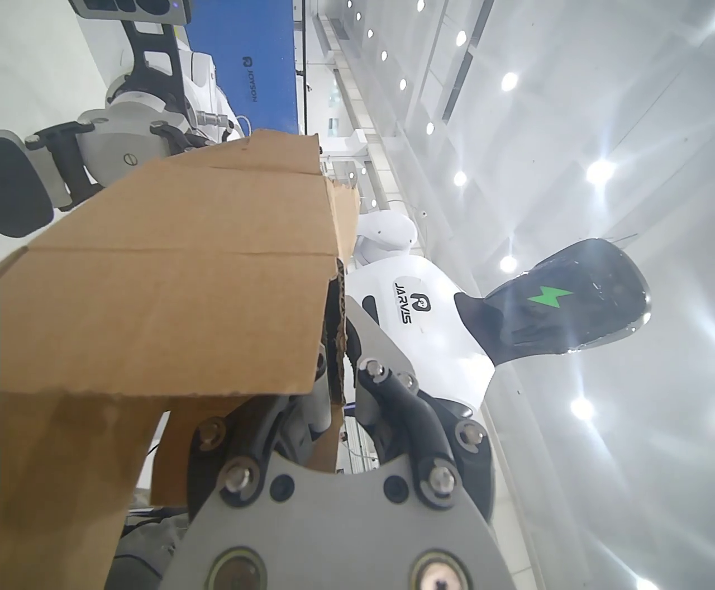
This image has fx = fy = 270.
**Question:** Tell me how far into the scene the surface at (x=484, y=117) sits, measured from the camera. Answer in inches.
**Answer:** Approx. 160.3 inches

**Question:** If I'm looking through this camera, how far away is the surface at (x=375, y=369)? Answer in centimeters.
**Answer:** Approx. 8.7 centimeters

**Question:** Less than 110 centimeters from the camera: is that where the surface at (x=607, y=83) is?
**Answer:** No

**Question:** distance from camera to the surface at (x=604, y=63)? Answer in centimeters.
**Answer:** Approx. 259.2 centimeters

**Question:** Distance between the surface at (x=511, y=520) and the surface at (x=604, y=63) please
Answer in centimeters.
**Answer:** Approx. 623.1 centimeters

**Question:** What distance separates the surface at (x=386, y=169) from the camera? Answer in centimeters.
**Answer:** Approx. 598.7 centimeters

